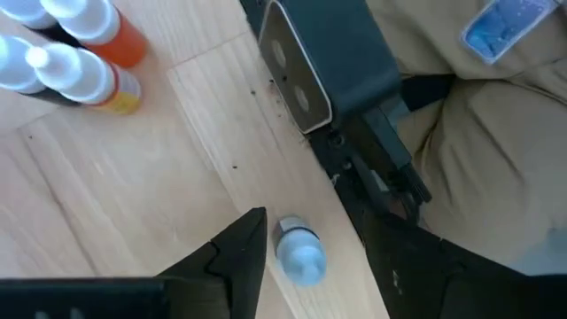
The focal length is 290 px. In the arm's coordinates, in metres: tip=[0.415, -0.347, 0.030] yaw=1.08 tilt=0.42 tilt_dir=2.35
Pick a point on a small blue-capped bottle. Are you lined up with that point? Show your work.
Small blue-capped bottle: at (299, 252)
Where the gripper would land: (302, 206)
Error right in the image: about -0.008 m
Error up in the image: about -0.011 m
Image right, in the arm's axes = (cos(yaw), sin(yaw)) = (cos(1.08), sin(1.08)) = (0.471, 0.882)
Image up, in the arm's axes = (-sin(yaw), cos(yaw)) = (-0.882, 0.471)
Move = error right * image right + error up * image up = -0.008 * (0.471, 0.882) + (-0.011) * (-0.882, 0.471) = (0.006, -0.012) m
New position = tip + move = (0.415, -0.347) + (0.006, -0.012) = (0.421, -0.359) m
Distance to move = sqrt(0.006^2 + (-0.012)^2) = 0.013 m
Lined up (within 0.02 m)? 0.013 < 0.02, so yes
